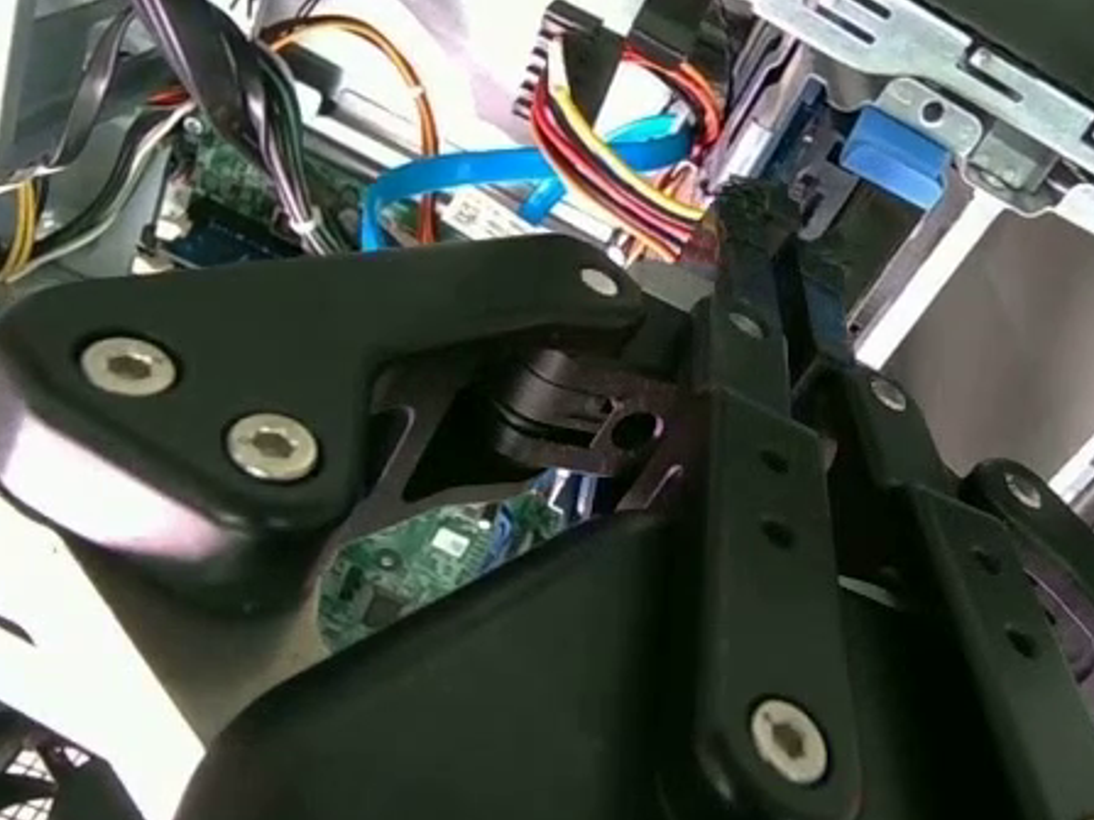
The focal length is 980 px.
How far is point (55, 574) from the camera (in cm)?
6.7
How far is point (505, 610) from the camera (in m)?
0.072
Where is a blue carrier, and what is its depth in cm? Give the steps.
Location: (887, 157)
Opposite edges: (848, 133), (946, 182)
Size in the image = √((946 − 848)² + (182 − 133)²) = 110 px
True size ≈ 1.8 cm
Distance = focal length × true size ÷ size in the image = 980 × 1.8 ÷ 110 = 16.0 cm
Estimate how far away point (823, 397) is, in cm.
12.8
